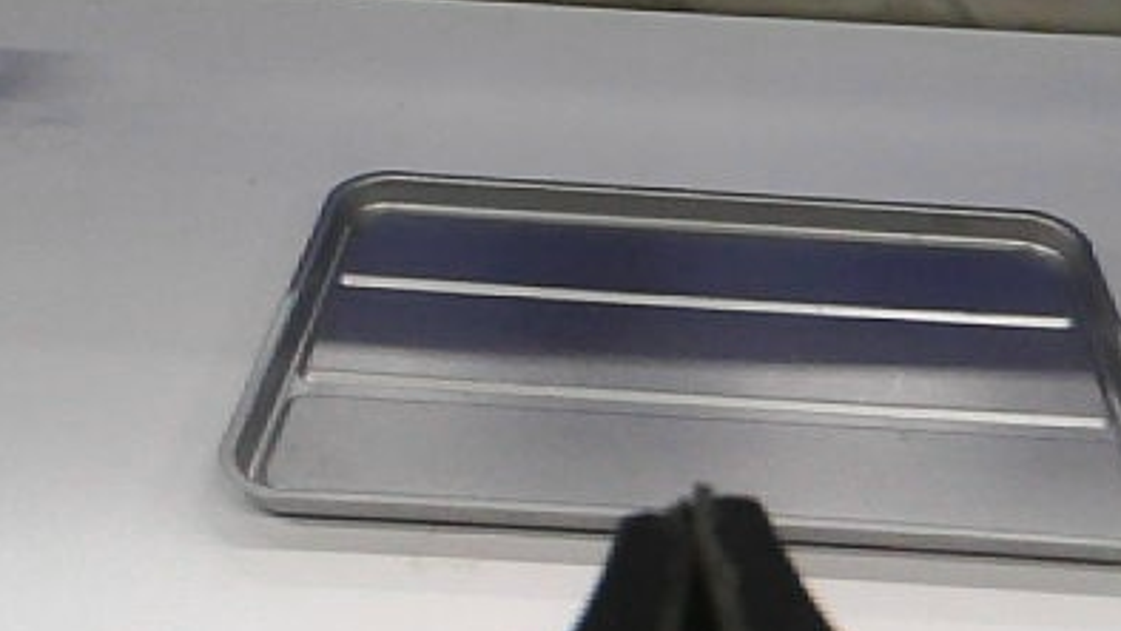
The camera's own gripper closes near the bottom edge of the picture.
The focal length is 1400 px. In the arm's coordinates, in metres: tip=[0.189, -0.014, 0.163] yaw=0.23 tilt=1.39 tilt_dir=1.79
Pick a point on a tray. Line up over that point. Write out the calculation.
Tray: at (496, 353)
Where the gripper would land: below the picture
Gap right in the picture ≈ -0.043 m
Gap up in the picture ≈ 0.230 m
Picture right, in the arm's axes = (cos(yaw), sin(yaw)) = (cos(0.23), sin(0.23)) = (0.974, 0.228)
Picture up, in the arm's axes = (-sin(yaw), cos(yaw)) = (-0.228, 0.974)
Move = gap right × picture right + gap up × picture up = -0.043 × (0.974, 0.228) + 0.230 × (-0.228, 0.974) = (-0.094, 0.214) m
New position = tip + move = (0.189, -0.014) + (-0.094, 0.214) = (0.095, 0.200) m
Distance to move = √((-0.094)² + 0.214²) = 0.234 m
Already lined up (within 0.02 m)? 0.234 ≥ 0.02, so no
